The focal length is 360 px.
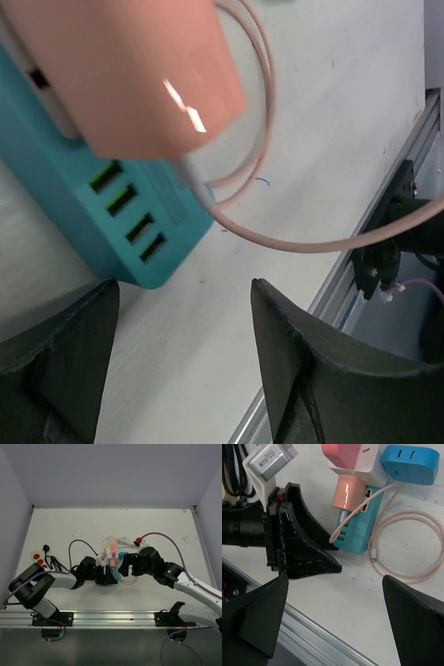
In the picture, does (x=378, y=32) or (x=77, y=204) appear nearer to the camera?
(x=77, y=204)

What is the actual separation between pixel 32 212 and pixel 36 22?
69 millimetres

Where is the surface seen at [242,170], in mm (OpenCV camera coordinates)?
(12, -30, 209)

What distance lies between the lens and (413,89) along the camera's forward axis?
0.491 m

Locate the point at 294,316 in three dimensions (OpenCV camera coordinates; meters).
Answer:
(0.021, 0.027, 0.104)

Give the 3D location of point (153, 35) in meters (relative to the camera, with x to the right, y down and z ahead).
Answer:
(-0.012, -0.032, 0.061)

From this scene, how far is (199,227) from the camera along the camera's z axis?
0.143m

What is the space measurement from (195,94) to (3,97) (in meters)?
0.052

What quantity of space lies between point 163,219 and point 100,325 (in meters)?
0.042

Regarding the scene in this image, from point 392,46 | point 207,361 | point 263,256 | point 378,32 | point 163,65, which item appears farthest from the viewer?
point 392,46

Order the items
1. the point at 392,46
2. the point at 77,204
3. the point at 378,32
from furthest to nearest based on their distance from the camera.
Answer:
the point at 392,46
the point at 378,32
the point at 77,204

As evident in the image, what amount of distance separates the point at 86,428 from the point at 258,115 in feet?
0.588

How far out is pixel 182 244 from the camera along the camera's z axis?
0.136 m

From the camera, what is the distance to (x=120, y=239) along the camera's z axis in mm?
116

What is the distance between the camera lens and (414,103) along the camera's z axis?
0.499 m

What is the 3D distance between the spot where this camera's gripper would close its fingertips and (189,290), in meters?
0.039

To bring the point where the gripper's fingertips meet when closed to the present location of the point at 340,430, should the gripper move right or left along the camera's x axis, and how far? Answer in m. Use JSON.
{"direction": "right", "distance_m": 0.035}

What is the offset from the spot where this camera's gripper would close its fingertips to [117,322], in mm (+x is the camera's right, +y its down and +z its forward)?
(-29, 16, 0)

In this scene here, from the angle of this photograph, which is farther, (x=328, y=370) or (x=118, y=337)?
(x=118, y=337)

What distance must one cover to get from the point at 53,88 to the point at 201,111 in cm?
3.8

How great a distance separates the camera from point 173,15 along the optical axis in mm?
62

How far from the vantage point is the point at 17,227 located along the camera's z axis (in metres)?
0.116

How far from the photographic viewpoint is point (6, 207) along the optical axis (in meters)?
0.113

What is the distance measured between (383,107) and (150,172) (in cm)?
36.0

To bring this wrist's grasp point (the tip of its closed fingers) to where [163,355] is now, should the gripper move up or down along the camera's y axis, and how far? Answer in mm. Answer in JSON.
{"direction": "down", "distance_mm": 40}

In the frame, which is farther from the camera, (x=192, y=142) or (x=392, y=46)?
(x=392, y=46)

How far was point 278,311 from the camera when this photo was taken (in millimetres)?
109
